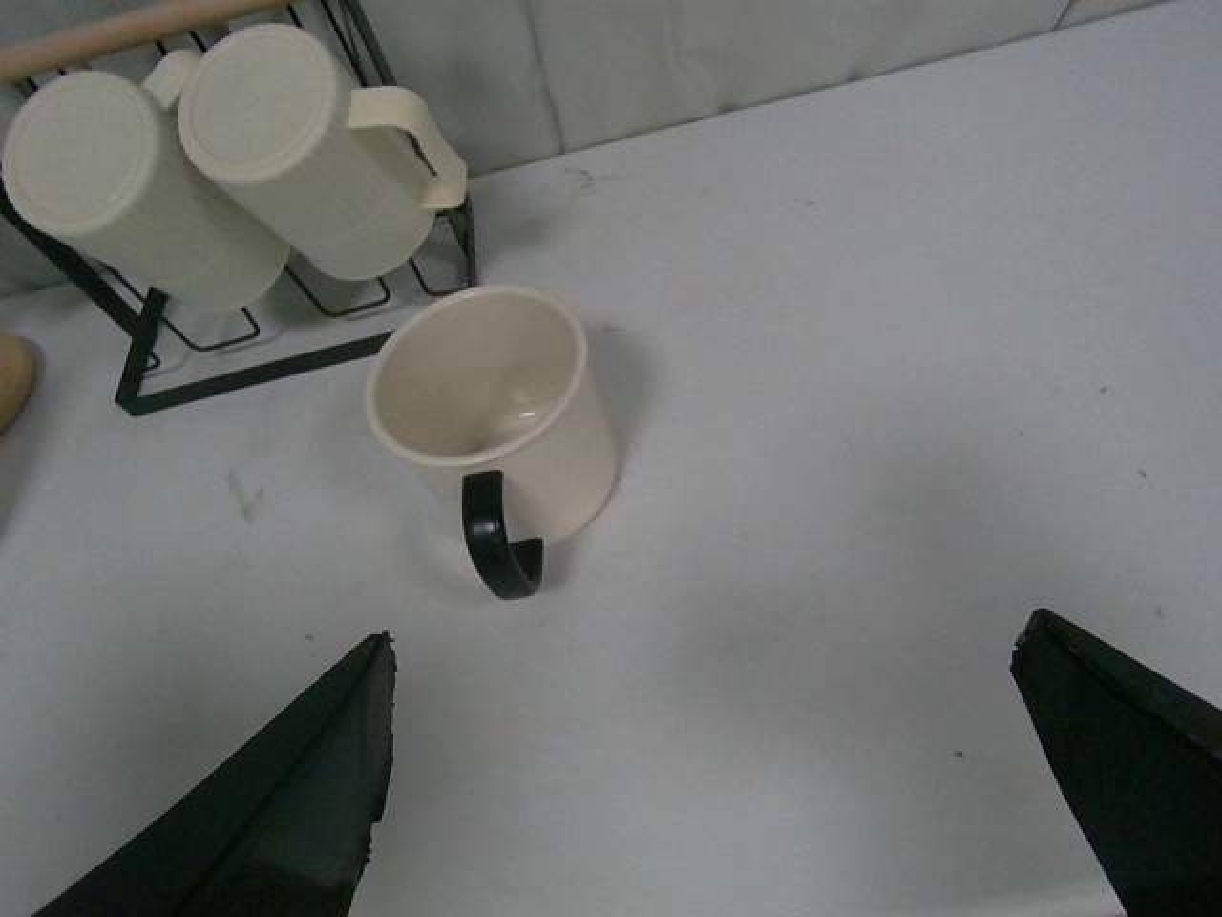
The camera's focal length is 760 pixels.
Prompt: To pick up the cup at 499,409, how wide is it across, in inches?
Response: 3.0 in.

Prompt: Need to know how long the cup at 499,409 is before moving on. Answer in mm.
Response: 118 mm.

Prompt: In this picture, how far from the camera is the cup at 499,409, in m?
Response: 0.400 m.

